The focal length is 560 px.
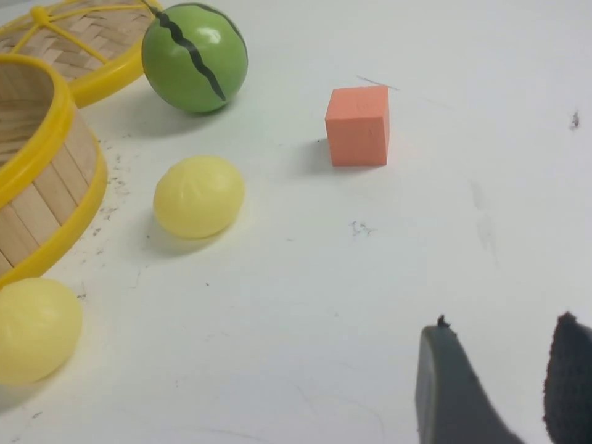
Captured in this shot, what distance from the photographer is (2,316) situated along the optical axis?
0.872 feet

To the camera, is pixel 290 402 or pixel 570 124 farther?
pixel 570 124

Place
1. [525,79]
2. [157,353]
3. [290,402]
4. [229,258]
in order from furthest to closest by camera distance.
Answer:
[525,79] > [229,258] > [157,353] > [290,402]

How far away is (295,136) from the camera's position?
394 millimetres

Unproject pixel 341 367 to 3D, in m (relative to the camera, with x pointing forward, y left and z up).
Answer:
(0.254, -0.021, -0.066)

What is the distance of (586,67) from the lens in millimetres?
375

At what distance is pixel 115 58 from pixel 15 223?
0.220 m

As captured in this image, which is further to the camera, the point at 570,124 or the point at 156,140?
the point at 156,140

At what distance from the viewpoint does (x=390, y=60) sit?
0.438 meters

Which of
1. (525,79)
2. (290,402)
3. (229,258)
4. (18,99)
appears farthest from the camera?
(18,99)

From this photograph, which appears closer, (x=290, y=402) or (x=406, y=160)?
(x=290, y=402)

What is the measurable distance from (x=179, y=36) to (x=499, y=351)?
27.7cm

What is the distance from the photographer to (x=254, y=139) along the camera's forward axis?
0.402m

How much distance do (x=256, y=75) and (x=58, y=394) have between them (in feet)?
0.970

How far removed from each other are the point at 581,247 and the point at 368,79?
209mm

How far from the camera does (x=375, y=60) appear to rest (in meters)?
0.443

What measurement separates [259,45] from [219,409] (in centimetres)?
35.2

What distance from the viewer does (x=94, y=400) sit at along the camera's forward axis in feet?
0.883

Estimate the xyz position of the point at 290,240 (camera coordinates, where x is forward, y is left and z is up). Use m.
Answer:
(0.320, 0.003, -0.010)

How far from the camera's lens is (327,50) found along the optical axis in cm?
47.1

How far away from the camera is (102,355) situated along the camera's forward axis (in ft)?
0.944

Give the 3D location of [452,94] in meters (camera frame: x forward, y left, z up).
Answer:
(0.388, -0.107, 0.087)

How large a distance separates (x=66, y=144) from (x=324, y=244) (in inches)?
6.61
